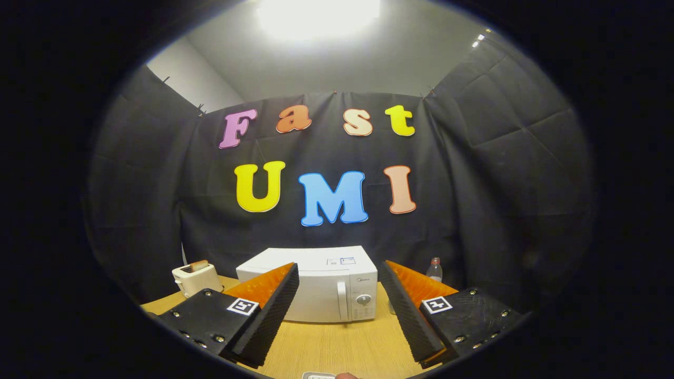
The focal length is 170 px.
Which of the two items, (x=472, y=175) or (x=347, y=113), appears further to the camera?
(x=347, y=113)

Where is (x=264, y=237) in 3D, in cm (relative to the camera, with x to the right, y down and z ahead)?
(-40.8, 24.5, 81.7)

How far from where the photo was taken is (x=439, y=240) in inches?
30.99

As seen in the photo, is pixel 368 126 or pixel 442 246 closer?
pixel 442 246

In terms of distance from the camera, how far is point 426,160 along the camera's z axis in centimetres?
87.8

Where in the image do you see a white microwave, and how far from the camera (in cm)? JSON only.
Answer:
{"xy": [316, 284], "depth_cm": 37.2}

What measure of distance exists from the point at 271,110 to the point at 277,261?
40.93 inches

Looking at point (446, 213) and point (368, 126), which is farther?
point (368, 126)

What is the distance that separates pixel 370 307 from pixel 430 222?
0.622m

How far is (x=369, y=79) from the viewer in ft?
5.299

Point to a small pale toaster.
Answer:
(196,278)

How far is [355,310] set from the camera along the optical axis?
377 mm

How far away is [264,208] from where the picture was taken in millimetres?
845

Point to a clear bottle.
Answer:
(434, 269)

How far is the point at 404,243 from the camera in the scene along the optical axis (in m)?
0.816

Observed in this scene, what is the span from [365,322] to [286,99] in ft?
4.664

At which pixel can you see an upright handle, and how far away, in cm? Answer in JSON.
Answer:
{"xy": [342, 301], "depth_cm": 36.2}

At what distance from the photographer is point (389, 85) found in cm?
164.8

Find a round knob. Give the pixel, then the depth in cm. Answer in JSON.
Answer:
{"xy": [364, 299], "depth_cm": 37.1}

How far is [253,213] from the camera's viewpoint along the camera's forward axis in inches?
32.82

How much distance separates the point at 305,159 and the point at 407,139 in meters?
0.617

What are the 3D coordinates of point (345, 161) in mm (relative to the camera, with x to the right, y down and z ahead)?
(20, -213, 899)

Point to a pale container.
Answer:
(318, 376)
